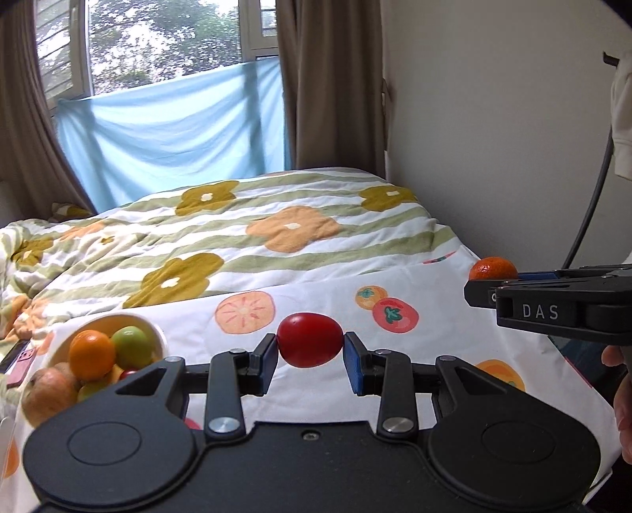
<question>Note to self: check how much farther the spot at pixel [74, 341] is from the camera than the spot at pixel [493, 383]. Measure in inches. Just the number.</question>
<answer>6</answer>
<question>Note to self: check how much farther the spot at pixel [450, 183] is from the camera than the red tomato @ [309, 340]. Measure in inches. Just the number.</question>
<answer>35</answer>
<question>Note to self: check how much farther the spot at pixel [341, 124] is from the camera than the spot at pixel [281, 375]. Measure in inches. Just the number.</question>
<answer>42</answer>
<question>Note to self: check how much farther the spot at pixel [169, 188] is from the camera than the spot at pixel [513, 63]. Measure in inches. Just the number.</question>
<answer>37</answer>
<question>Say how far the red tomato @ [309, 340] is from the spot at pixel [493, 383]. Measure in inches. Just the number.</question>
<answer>3</answer>
